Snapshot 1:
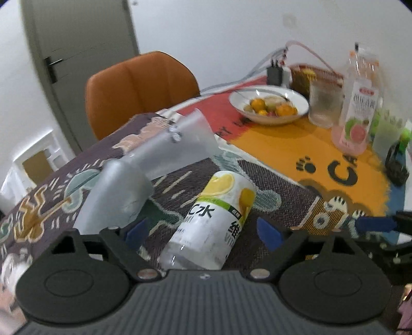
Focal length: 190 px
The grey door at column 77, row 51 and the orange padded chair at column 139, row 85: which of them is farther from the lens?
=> grey door
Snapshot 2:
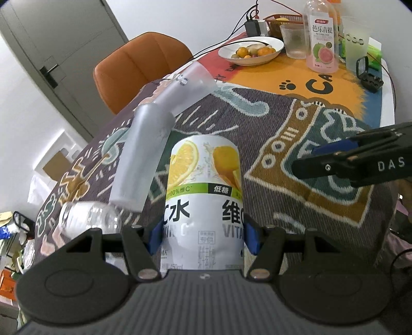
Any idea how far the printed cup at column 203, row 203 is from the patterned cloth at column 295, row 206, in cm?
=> 15.7
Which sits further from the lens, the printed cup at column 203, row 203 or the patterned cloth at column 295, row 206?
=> patterned cloth
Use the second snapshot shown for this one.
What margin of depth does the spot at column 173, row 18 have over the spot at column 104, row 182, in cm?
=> 54.5
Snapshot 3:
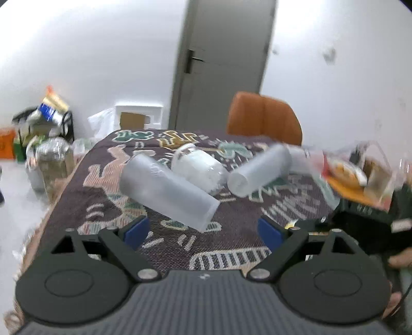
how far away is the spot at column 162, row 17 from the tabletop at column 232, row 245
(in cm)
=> 180.8
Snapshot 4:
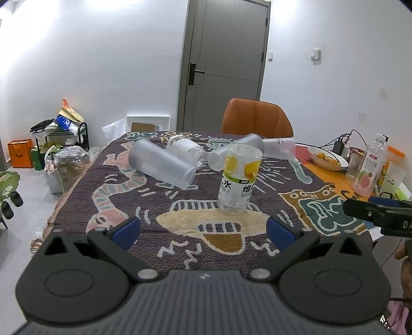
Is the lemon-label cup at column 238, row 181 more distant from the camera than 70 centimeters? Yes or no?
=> No.
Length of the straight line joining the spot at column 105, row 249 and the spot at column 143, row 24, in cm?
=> 205.8
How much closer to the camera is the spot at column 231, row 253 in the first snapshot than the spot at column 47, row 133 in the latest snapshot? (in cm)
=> 128.7
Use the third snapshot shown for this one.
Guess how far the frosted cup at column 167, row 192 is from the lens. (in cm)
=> 28.1
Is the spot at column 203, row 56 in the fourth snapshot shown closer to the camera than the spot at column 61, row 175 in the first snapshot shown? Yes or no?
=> No.
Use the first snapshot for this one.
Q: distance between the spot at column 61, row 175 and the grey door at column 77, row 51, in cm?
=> 130.6
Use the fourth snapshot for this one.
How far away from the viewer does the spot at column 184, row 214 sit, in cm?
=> 34.7
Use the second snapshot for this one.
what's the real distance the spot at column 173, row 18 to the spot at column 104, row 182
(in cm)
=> 113.2
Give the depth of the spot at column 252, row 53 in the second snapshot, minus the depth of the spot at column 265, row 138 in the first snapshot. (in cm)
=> 8.5
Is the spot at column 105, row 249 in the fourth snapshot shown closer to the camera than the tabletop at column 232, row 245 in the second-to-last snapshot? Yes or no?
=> Yes.
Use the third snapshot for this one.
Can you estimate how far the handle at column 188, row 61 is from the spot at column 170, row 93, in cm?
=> 34.4
